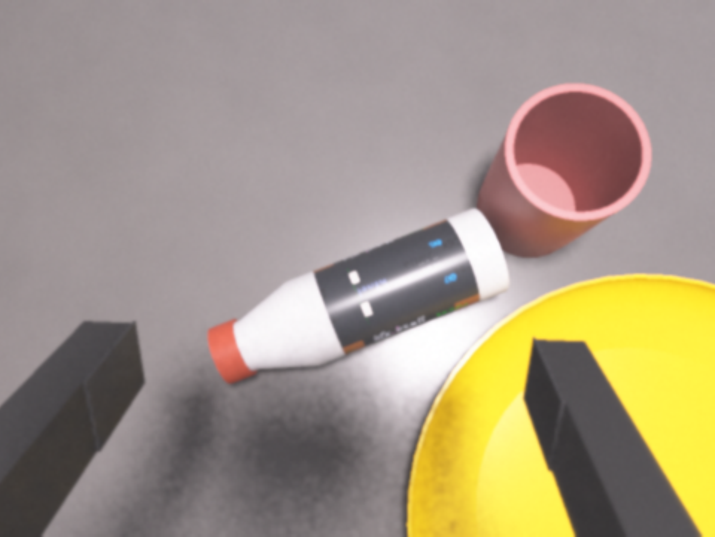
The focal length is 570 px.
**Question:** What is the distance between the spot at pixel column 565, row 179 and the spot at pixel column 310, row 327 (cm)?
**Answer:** Roughly 16.2 cm

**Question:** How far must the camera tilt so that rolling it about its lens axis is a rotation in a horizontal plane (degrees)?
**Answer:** Roughly 10 deg

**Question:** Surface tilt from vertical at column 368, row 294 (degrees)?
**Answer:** Roughly 86 deg

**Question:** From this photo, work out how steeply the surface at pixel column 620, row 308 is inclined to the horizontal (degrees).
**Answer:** Roughly 23 deg

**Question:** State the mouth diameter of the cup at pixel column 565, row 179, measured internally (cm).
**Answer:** Roughly 5.2 cm

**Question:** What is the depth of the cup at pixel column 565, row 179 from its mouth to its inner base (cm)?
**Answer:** Roughly 8.3 cm

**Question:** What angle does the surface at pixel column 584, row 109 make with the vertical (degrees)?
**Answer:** Roughly 0 deg

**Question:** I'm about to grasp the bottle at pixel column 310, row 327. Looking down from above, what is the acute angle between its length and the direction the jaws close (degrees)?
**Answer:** Roughly 24 deg

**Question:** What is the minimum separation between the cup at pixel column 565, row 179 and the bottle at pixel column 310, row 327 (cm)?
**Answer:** Roughly 0.6 cm

